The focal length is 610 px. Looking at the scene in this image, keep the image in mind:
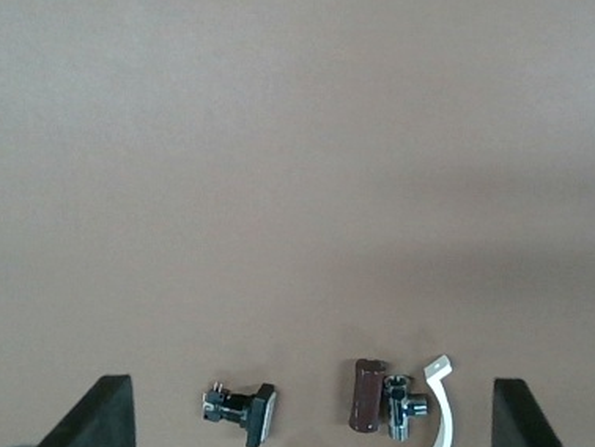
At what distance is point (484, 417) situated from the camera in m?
0.594

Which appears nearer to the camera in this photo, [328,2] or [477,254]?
[328,2]

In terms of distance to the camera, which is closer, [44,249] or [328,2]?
[328,2]

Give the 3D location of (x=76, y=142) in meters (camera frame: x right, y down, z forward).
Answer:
(-0.197, -0.073, 0.561)

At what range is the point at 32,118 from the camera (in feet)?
1.833

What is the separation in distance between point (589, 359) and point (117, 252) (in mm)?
461

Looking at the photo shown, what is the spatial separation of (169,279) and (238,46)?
0.729 ft

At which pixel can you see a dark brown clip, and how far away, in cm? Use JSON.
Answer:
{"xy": [365, 395], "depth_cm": 57.1}

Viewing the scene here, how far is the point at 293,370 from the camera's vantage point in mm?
592

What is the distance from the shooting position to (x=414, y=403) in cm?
57.8

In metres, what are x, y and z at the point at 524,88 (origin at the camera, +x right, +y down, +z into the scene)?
(0.209, -0.123, 0.537)

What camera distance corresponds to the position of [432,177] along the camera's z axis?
555 mm

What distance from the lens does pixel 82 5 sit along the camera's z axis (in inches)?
21.23

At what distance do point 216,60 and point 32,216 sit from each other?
21.9 cm

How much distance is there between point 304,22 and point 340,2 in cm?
3.7

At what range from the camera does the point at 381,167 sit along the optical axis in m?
0.555

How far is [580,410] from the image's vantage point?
1.932 ft

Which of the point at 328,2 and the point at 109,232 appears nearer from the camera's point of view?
the point at 328,2
